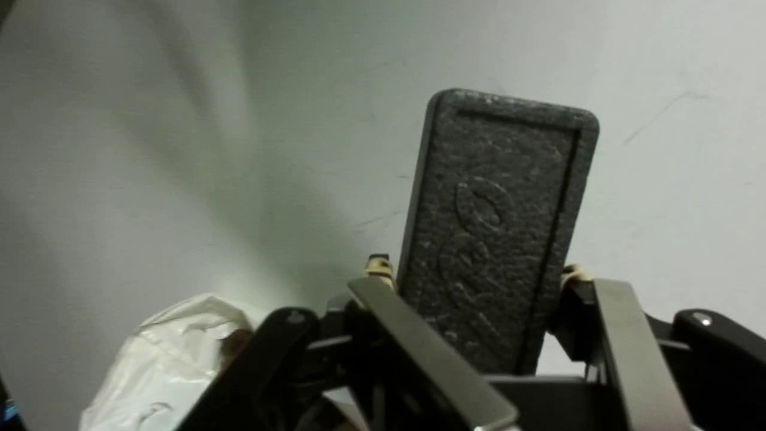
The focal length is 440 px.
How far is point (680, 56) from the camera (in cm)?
21.0
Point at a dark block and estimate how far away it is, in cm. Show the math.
Location: (506, 147)
Edge pixels: (408, 218), (568, 247)
Apparent size = sqrt((568 - 408)**2 + (247 - 218)**2) = 163 px
True size ~ 5.0 cm
Depth = focal length * true size / apparent size = 440 * 5.0 / 163 = 13.5 cm
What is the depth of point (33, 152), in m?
0.35
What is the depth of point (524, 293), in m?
0.14
